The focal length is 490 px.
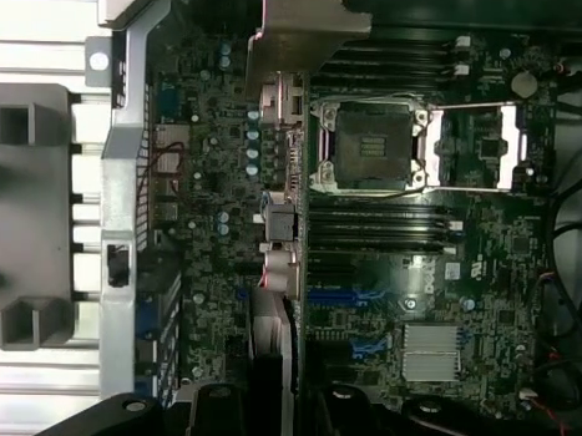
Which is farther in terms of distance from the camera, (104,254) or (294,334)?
(104,254)

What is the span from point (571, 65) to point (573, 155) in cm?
7.2

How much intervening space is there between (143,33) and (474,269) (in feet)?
0.99

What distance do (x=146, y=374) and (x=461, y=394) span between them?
26.1 cm

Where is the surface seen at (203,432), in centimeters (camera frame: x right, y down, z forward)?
(-1.6, 4.0, 9.0)

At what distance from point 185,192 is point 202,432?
0.29m

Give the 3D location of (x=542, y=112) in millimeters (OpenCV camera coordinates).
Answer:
(193, -81, 390)

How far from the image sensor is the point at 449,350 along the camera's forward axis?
1.298ft

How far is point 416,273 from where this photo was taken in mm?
392

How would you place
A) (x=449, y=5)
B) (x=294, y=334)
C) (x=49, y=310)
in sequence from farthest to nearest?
(x=49, y=310), (x=449, y=5), (x=294, y=334)

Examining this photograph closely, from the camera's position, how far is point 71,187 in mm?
376

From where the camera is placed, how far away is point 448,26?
14.56 inches

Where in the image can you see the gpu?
(278,251)

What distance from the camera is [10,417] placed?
39.1cm

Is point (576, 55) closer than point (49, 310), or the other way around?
point (49, 310)

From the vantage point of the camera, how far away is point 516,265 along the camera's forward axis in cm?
40.0

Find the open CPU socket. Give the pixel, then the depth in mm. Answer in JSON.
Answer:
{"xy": [369, 145], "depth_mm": 377}

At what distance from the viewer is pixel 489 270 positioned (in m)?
0.40

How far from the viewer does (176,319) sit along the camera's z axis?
353 millimetres
